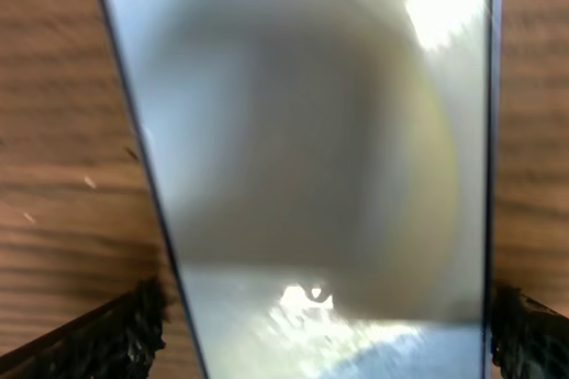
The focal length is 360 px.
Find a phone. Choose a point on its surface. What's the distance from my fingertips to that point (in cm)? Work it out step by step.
Where the fingertips would meet: at (327, 308), depth: about 9.5 cm
Phone: at (310, 87), depth: about 8.0 cm
Ahead = object depth - fingertip depth = 8.0 - 9.5 = -1.5 cm
Right of the fingertips: about -0.4 cm
Down from the fingertips: about -5.5 cm
Total distance = sqrt(ahead^2 + right^2 + down^2) = sqrt((-1.5)^2 + (-0.4)^2 + (-5.5)^2) = 5.7 cm
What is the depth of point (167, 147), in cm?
8.4
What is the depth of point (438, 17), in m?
0.075
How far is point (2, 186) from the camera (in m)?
0.087
